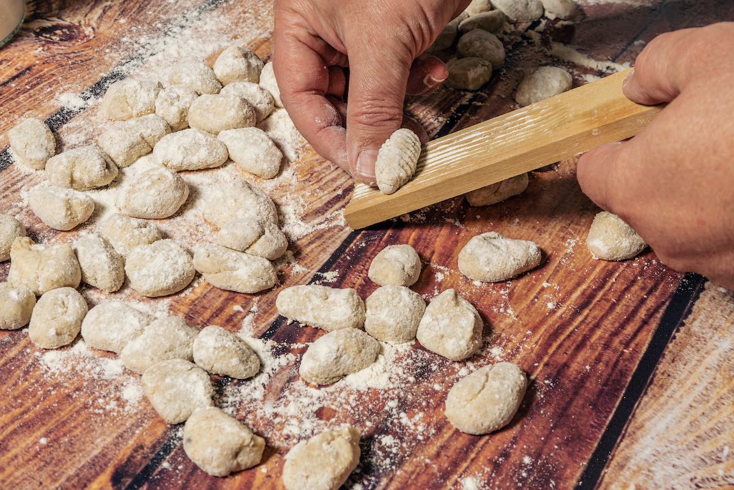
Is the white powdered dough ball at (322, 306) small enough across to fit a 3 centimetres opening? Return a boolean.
True

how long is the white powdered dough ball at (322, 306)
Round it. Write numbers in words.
Three centimetres

